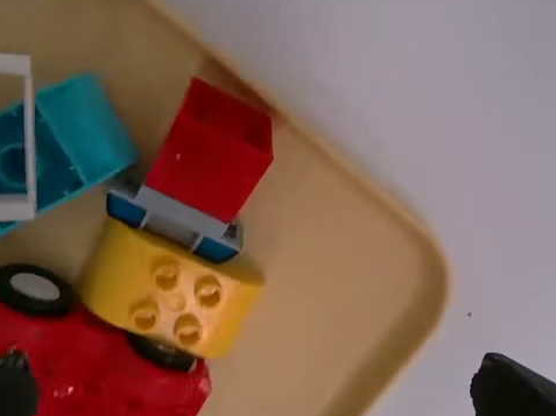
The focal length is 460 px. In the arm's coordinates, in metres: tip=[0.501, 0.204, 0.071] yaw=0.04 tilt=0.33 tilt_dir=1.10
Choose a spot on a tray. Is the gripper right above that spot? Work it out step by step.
Tray: at (333, 402)
Spot straight below the gripper: (220, 278)
Error right in the picture ≈ 0.053 m
Error up in the picture ≈ -0.071 m
Picture right, in the arm's axes = (cos(yaw), sin(yaw)) = (cos(0.04), sin(0.04)) = (0.999, 0.040)
Picture up, in the arm's axes = (-sin(yaw), cos(yaw)) = (-0.040, 0.999)
Move = error right * picture right + error up * picture up = 0.053 * (0.999, 0.040) + (-0.071) * (-0.040, 0.999) = (0.056, -0.069) m
Target = tip + move = (0.501, 0.204) + (0.056, -0.069) = (0.557, 0.135) m
Distance to move = sqrt(0.056^2 + (-0.069)^2) = 0.089 m
Lined up (within 0.02 m)? 0.089 >= 0.02, so no
